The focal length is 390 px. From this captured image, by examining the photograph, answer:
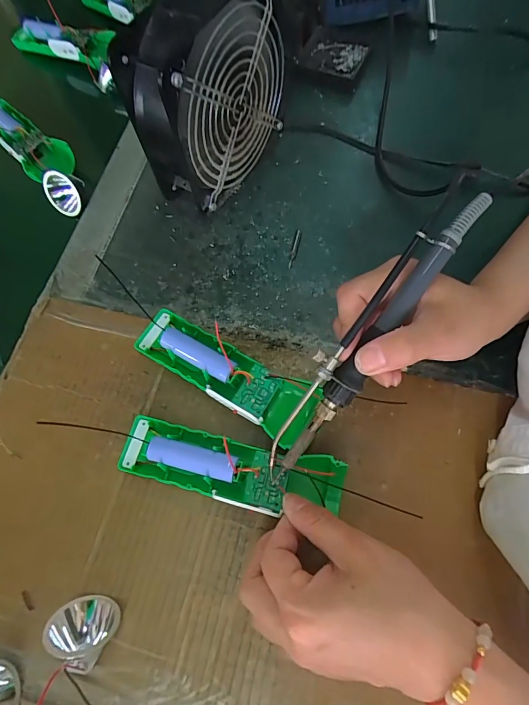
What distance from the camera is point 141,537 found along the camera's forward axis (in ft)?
0.909

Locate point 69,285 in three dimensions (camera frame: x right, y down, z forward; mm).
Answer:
(-175, -60, 348)

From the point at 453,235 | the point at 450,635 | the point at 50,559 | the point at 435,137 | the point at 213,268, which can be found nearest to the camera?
the point at 450,635

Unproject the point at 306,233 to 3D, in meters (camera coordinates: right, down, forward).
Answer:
(0.040, -0.113, 0.368)

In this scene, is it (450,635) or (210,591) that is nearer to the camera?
(450,635)

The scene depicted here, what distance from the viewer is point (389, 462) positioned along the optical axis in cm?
29.2

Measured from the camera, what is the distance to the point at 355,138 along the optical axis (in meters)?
0.394

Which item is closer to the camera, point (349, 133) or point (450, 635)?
point (450, 635)

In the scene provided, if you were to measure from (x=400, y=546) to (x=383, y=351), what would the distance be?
0.144 m

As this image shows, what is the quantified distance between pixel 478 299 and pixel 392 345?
0.241ft

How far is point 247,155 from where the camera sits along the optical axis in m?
0.366

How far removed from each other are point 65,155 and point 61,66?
0.438ft

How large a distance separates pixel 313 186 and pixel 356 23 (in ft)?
0.605

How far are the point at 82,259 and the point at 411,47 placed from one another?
0.409 meters

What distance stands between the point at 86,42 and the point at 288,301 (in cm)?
34.2

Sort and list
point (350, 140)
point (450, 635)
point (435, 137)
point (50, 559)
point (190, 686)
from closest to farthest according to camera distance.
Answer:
point (450, 635), point (190, 686), point (50, 559), point (350, 140), point (435, 137)

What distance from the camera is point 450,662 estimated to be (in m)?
0.175

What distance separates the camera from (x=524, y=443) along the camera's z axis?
0.231 meters

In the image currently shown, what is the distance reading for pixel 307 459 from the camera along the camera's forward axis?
269 mm

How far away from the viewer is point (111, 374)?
1.043 ft

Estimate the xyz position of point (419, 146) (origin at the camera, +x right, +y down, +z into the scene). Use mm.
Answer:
(193, -257, 485)

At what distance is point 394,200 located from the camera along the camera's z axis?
0.368 m

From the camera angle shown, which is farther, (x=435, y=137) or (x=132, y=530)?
(x=435, y=137)
